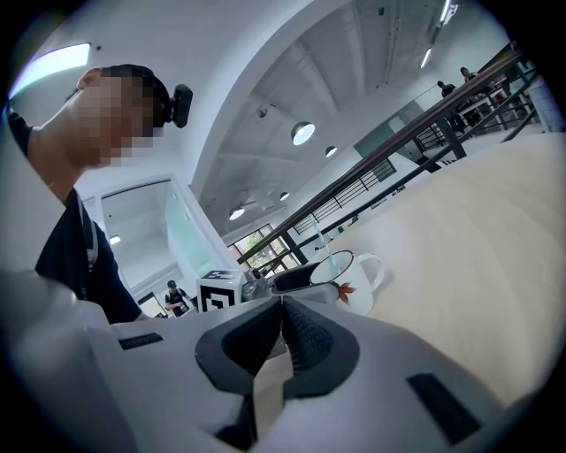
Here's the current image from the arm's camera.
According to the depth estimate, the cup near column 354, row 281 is 16 cm from the camera.
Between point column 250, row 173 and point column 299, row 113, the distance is 270 cm.
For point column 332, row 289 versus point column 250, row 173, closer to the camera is point column 332, row 289.
